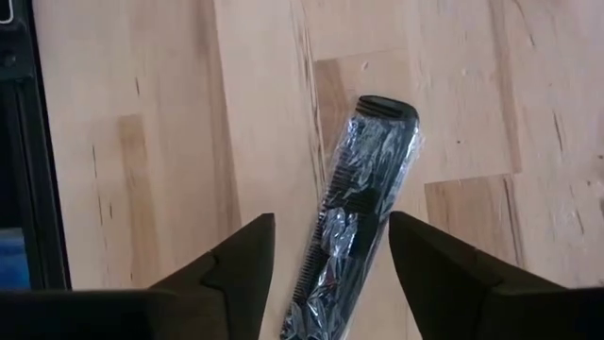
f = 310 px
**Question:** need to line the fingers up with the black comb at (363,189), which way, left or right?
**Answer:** Right.

